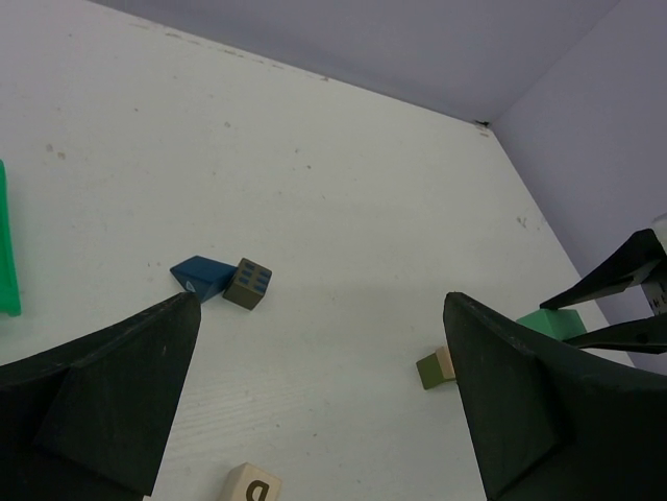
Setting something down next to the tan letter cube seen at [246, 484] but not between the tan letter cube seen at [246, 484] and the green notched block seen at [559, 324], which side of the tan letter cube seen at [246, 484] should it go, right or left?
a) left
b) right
a) left
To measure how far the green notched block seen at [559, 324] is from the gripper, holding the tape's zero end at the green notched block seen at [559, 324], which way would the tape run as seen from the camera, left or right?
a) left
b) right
a) left
